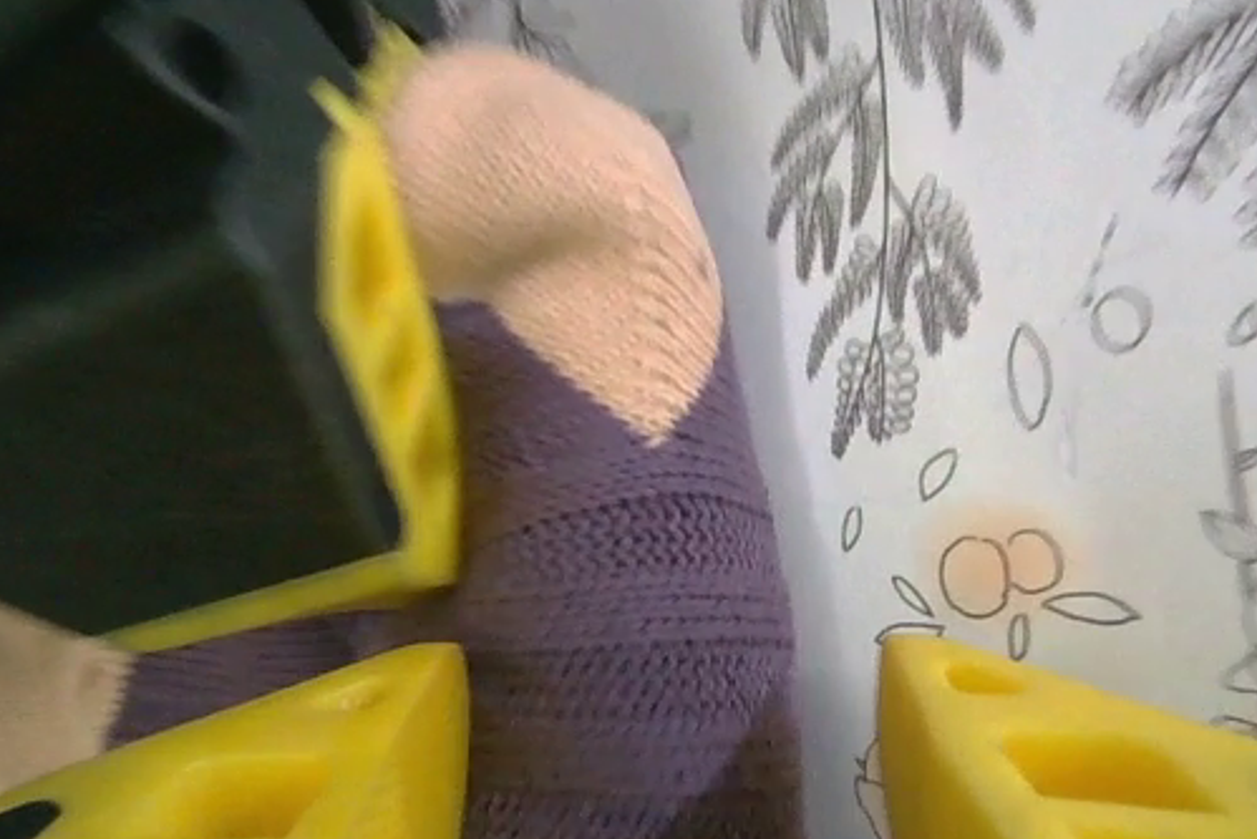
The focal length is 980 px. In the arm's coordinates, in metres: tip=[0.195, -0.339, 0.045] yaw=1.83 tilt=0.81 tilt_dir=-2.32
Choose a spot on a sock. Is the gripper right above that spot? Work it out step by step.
Sock: at (618, 658)
Going straight down, the gripper lands at: (670, 687)
Offset right in the image: about -0.005 m
Offset up in the image: about 0.002 m
Image right, in the arm's axes = (cos(yaw), sin(yaw)) = (cos(1.83), sin(1.83)) = (-0.256, 0.967)
Image up, in the arm's axes = (-sin(yaw), cos(yaw)) = (-0.967, -0.256)
Move = offset right * image right + offset up * image up = -0.005 * (-0.256, 0.967) + 0.002 * (-0.967, -0.256) = (-0.001, -0.005) m
New position = tip + move = (0.195, -0.339) + (-0.001, -0.005) = (0.194, -0.344) m
Distance to move = sqrt((-0.001)^2 + (-0.005)^2) = 0.005 m
Lined up (within 0.02 m)? 0.005 < 0.02, so yes
